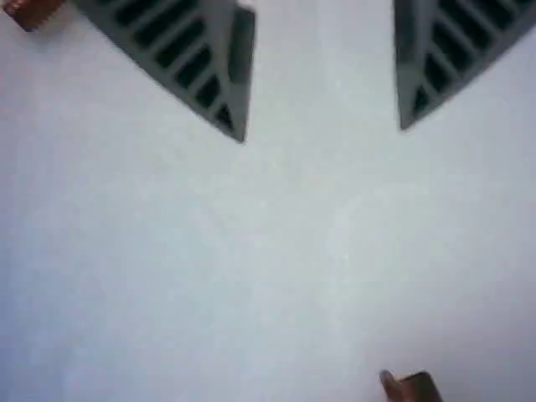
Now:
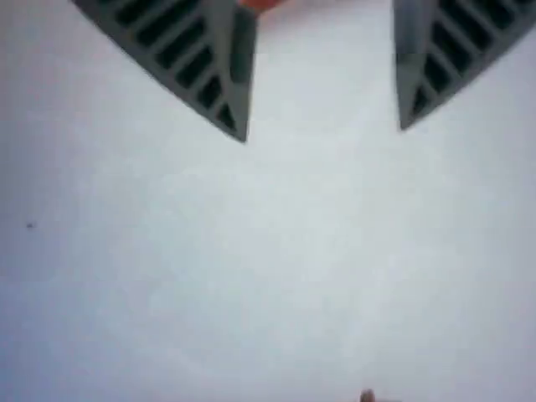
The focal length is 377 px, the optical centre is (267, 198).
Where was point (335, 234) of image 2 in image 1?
[383, 220]
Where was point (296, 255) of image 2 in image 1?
[347, 260]
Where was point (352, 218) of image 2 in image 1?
[396, 195]
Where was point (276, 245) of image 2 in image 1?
[320, 257]
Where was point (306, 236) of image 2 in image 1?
[350, 235]
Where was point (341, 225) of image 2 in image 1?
[386, 208]
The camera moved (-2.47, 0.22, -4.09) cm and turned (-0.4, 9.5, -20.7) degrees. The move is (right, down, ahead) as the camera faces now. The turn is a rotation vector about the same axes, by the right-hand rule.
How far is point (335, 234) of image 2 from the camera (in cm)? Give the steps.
Match in image 1: (383, 220)
Lens distortion: small
Without the rotation = (383, 220) rotated by (0.4, -9.5, 20.7) degrees = (304, 244)
Parallax in x = 304 - 335 = -31 px
Pixels from centre = 304 - 267 = 37 px
Depth = (focal length × move right - pixels from centre × move ahead) / parallax = (377 × (-2.47) - 37 × (-4.09)) / (-31) = (-931.19 - (-151.33)) / (-31) = -779.86 / (-31) = 25.2 cm
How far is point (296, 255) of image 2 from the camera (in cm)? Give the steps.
Match in image 1: (347, 260)
Lens distortion: small
Without the rotation = (347, 260) rotated by (0.4, -9.5, 20.7) degrees = (259, 269)
Parallax in x = 259 - 296 = -37 px
Pixels from centre = 259 - 267 = -8 px
Depth = (focal length × move right - pixels from centre × move ahead) / parallax = (377 × (-2.47) - (-8) × (-4.09)) / (-37) = (-931.19 - 32.72) / (-37) = -963.91 / (-37) = 26.1 cm
